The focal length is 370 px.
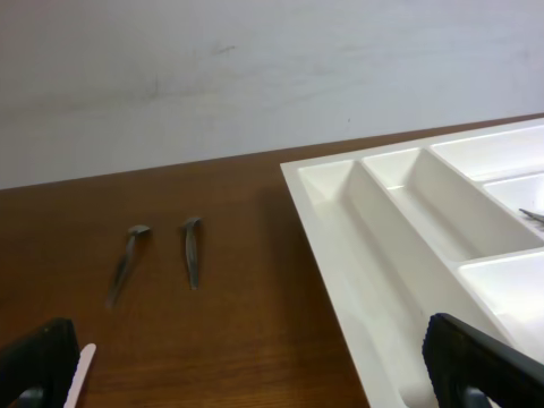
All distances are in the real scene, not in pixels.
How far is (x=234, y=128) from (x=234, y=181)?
112 millimetres

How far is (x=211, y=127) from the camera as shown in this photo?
23.89 inches

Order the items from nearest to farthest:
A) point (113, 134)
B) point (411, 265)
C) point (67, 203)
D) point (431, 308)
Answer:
point (431, 308), point (411, 265), point (67, 203), point (113, 134)

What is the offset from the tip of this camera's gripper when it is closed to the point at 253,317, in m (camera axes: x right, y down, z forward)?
(-0.011, 0.065, 0.225)

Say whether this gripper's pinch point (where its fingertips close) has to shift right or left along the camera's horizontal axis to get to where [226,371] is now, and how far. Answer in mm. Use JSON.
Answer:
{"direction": "left", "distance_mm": 30}

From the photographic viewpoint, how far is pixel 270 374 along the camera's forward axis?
271 millimetres

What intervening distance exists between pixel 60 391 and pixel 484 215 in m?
0.367

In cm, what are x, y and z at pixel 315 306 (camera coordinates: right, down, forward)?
(3.7, 8.9, 32.2)

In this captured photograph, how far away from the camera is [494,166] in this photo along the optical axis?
0.474 m

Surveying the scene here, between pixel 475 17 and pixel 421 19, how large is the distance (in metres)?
0.080

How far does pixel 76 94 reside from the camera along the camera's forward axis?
1.861ft

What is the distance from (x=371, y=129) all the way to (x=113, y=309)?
48.1 cm

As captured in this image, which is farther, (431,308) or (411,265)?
(411,265)

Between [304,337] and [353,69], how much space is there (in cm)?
43.2

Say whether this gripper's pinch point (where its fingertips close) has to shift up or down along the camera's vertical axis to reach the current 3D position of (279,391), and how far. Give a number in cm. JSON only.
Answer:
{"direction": "down", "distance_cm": 9.9}

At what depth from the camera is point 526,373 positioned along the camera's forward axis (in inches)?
2.56

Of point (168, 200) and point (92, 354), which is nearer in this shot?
point (92, 354)

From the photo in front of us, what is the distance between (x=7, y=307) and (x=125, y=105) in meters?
0.344

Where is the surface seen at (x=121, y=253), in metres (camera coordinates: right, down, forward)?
(-0.177, 0.058, 0.424)

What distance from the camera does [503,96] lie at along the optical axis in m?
0.612

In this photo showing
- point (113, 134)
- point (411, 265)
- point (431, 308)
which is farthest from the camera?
point (113, 134)

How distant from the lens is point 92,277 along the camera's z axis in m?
0.391

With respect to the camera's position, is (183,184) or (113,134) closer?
(183,184)

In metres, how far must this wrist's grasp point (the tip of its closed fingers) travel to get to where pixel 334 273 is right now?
0.196

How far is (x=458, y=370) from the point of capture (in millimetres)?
83

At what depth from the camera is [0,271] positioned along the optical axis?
0.419m

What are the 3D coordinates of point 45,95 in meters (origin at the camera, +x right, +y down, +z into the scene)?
(-0.361, -0.173, 0.565)
